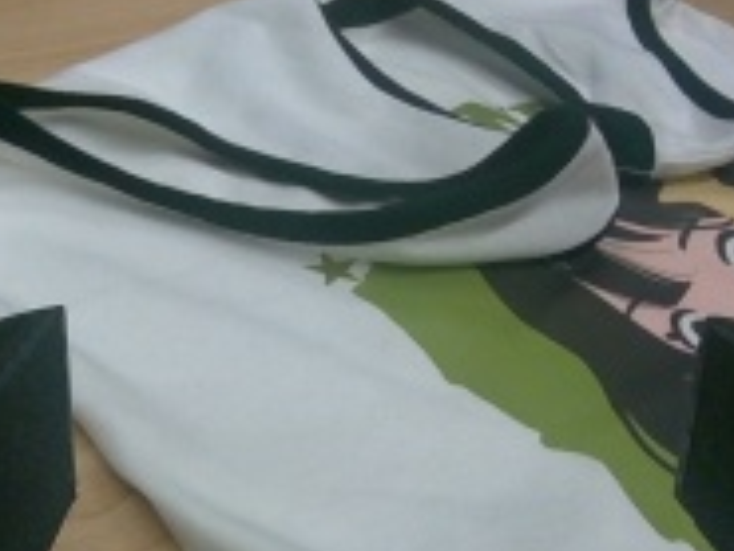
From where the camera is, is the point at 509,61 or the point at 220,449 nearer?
the point at 220,449

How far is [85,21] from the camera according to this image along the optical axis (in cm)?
30.5

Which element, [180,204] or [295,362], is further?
[180,204]

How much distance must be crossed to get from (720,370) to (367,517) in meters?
0.07

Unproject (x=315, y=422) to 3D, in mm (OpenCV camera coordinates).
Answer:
(-10, 28, 166)

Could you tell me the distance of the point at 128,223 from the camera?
0.21 m

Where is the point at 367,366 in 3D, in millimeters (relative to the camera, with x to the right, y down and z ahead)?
(0, 19, 183)

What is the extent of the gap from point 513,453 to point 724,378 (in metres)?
0.08

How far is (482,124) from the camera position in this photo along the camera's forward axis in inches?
10.87

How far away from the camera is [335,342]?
0.19 meters

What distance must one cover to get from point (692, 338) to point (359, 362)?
83 millimetres

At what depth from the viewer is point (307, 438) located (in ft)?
0.53

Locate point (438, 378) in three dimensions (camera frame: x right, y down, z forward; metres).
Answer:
(0.015, 0.022, 0.184)

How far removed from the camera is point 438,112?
26.9 centimetres

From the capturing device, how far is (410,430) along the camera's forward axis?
0.17 m

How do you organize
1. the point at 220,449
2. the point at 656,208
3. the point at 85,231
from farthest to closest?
the point at 656,208 > the point at 85,231 > the point at 220,449

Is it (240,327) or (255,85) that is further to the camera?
(255,85)

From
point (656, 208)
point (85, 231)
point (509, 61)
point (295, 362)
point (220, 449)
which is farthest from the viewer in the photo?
point (509, 61)

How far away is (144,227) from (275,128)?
62 mm

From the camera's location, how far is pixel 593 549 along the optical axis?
0.15m

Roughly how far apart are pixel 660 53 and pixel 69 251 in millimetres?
227

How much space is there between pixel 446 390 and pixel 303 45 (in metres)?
0.14

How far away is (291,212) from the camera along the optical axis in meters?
0.21
